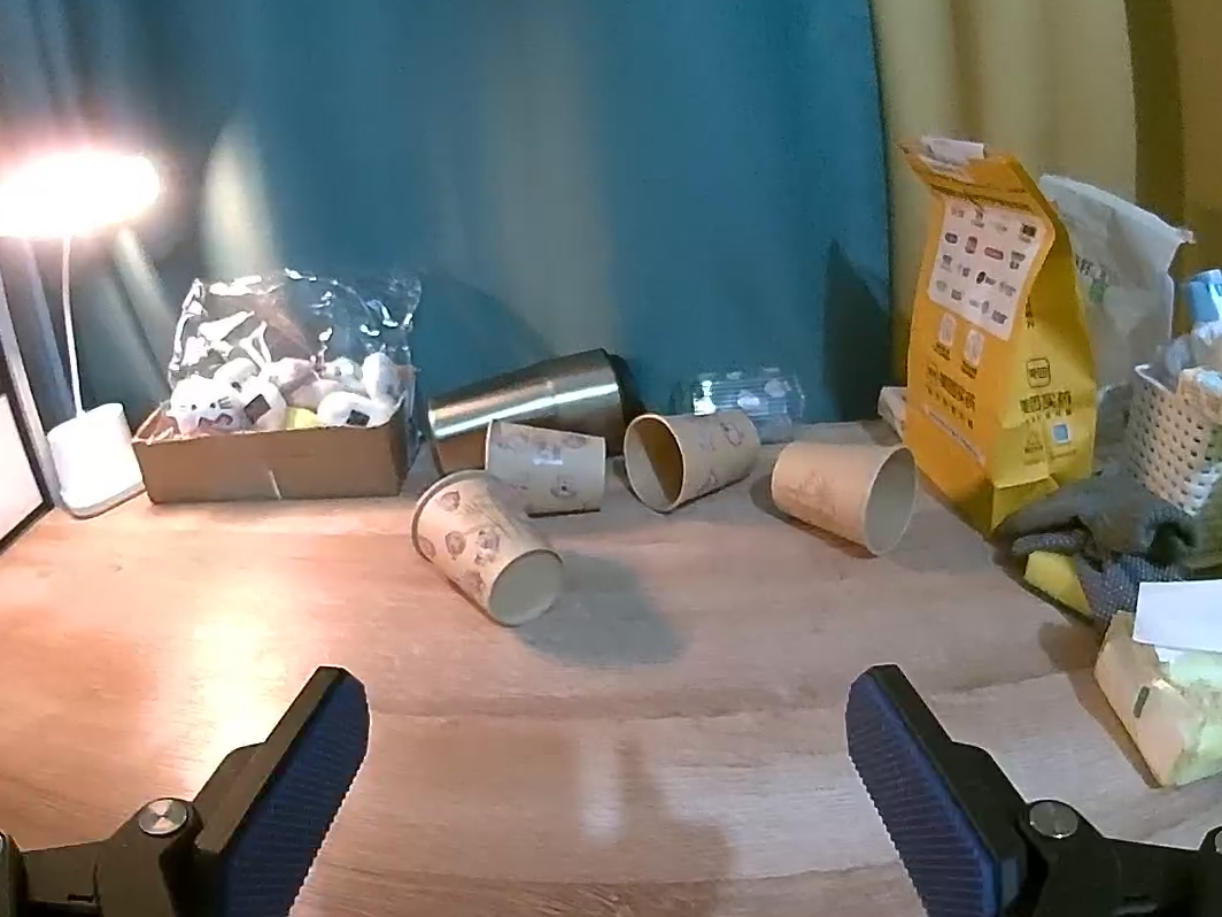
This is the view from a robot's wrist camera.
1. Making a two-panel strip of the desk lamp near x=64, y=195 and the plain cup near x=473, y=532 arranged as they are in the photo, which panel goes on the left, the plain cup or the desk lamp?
The desk lamp
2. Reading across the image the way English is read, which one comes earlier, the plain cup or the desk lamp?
The desk lamp
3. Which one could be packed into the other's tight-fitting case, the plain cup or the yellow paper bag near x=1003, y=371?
The plain cup
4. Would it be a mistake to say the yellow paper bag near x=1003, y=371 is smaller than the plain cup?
Yes
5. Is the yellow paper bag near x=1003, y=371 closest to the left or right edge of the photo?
Right
